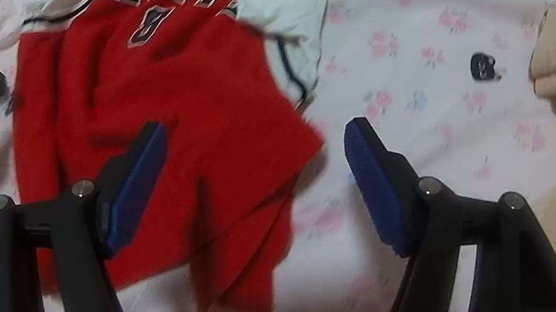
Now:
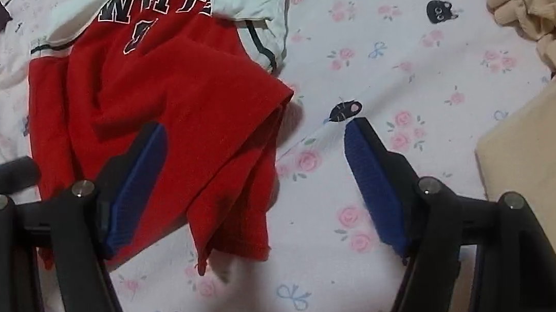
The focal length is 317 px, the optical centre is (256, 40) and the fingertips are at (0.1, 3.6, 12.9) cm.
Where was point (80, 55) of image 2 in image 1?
[79, 36]
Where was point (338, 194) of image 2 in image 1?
[354, 260]
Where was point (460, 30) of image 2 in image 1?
[501, 96]
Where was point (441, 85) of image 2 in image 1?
[473, 154]
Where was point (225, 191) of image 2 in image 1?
[236, 246]
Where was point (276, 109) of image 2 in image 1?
[306, 161]
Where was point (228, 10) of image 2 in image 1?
[259, 18]
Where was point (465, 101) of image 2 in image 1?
[492, 175]
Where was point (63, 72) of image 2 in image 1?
[57, 53]
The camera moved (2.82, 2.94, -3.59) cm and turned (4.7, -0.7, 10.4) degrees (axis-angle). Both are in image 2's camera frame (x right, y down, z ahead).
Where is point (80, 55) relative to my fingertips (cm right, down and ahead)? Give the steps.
Same point in image 1: (79, 36)
Lens distortion: noticeable, but triangulation still works here
Corrected for the turn = (79, 36) rotated by (-4.7, 0.7, -10.4) degrees = (87, 94)
Parallax in y = 94 - 55 = 39 px
Pixels from centre = 94 - 40 = 54 px
Depth = (focal length · move down - pixels from centre · move ahead) / parallax = (317 · 2.94 - 54 · (-3.59)) / 39 = (931.98 - (-193.86)) / 39 = 1125.84 / 39 = 28.9 cm
Right of the camera ≈ -18.0 cm
Down from the camera ≈ 1.5 cm
Offset = (right, down, depth) - fingertips = (-18.0, 1.5, 28.9) - (0.1, 3.6, 12.9) = (-18.1, -2.1, 16.0) cm
Would the fingertips close on that exact spot? no
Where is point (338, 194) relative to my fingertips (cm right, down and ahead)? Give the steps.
Same point in image 1: (354, 260)
Lens distortion: too large to triangulate
Estimated depth ≈ 15.4 cm
Right of the camera ≈ 4.5 cm
Down from the camera ≈ 8.5 cm
Offset = (right, down, depth) - fingertips = (4.5, 8.5, 15.4) - (0.1, 3.6, 12.9) = (4.4, 4.9, 2.5) cm
Would the fingertips close on that exact spot? no
